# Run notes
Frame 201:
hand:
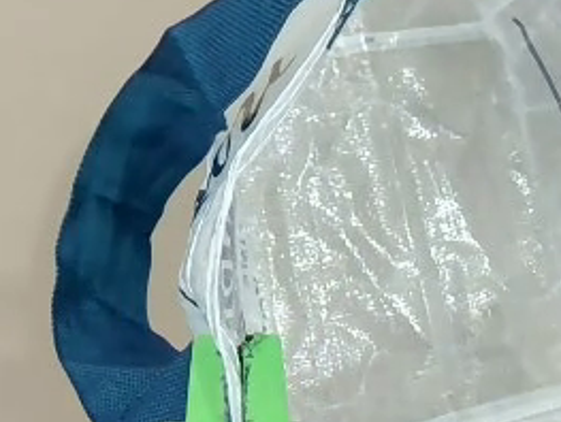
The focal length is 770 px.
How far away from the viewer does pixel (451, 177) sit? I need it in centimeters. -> 40.2
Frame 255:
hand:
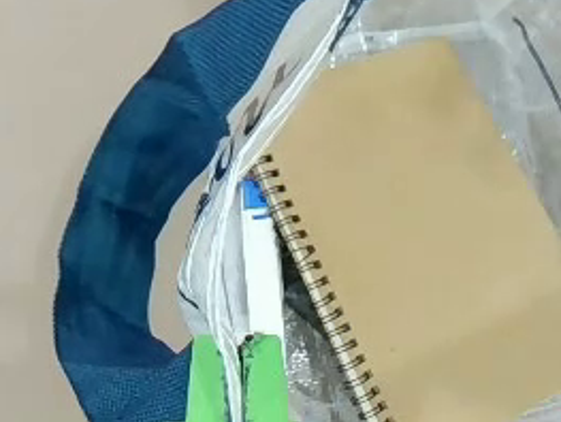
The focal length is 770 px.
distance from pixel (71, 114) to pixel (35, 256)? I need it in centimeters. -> 7.3
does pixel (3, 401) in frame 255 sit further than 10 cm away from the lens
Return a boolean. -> True
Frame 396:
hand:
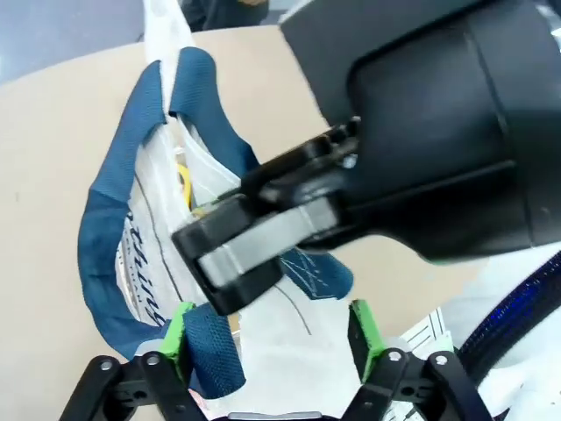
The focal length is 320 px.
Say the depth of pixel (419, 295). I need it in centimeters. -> 52.6
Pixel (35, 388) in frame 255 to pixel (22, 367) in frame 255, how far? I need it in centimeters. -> 1.2
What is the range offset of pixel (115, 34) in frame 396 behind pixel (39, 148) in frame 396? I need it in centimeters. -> 93.7
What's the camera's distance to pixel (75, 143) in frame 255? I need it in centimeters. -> 37.0
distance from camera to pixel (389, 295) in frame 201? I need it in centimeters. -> 38.7
